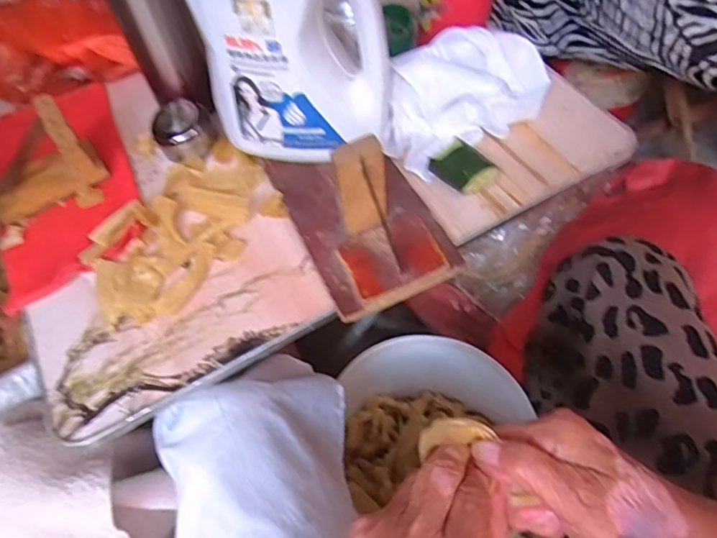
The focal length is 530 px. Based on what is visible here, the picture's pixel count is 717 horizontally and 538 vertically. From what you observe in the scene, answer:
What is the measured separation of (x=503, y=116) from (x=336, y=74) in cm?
17.7

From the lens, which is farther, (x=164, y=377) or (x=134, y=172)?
(x=134, y=172)

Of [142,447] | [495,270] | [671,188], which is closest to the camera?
[142,447]

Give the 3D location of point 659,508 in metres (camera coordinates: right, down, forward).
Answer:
(0.143, 0.114, 0.251)

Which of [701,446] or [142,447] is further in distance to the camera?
[142,447]

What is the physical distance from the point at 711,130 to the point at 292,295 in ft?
3.654

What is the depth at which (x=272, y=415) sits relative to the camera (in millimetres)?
454

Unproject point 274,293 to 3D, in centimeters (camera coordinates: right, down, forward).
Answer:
(-7.5, 2.2, 47.1)

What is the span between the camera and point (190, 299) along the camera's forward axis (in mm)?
475

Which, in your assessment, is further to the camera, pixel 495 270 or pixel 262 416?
pixel 495 270

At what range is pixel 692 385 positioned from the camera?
39.2 cm

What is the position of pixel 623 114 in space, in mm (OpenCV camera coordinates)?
(621, -361, 1232)

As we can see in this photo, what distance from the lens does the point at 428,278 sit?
1.452ft

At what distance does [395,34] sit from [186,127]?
0.885 ft

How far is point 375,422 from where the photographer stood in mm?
772

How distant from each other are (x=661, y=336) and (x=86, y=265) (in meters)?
0.505

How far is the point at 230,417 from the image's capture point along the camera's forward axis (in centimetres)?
43.5

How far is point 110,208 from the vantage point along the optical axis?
0.541m

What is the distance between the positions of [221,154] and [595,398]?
437 millimetres

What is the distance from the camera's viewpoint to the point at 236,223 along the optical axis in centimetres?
50.6

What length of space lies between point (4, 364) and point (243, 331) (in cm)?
35.9

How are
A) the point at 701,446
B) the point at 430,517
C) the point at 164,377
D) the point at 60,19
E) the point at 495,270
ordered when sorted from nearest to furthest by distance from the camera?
the point at 430,517 < the point at 701,446 < the point at 164,377 < the point at 60,19 < the point at 495,270

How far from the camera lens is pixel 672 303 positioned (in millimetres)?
426
